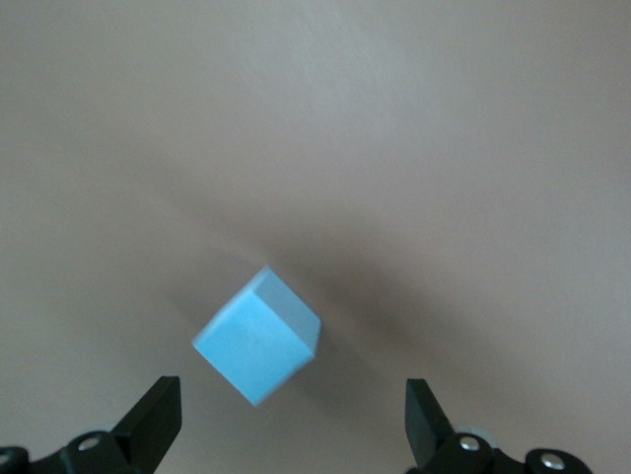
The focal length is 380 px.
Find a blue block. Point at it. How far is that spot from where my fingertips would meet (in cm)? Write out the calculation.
Where the fingertips would meet: pixel (294, 386), depth: about 16.4 cm
Blue block: pixel (258, 346), depth: about 22.3 cm
Ahead = object depth - fingertip depth = 22.3 - 16.4 = 5.9 cm
Right of the fingertips: about -2.5 cm
Down from the fingertips: about -0.1 cm
Distance = sqrt(ahead^2 + right^2 + down^2) = sqrt(5.9^2 + (-2.5)^2 + (-0.1)^2) = 6.4 cm
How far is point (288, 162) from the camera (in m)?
0.292
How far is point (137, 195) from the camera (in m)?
0.308
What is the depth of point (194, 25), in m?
0.273
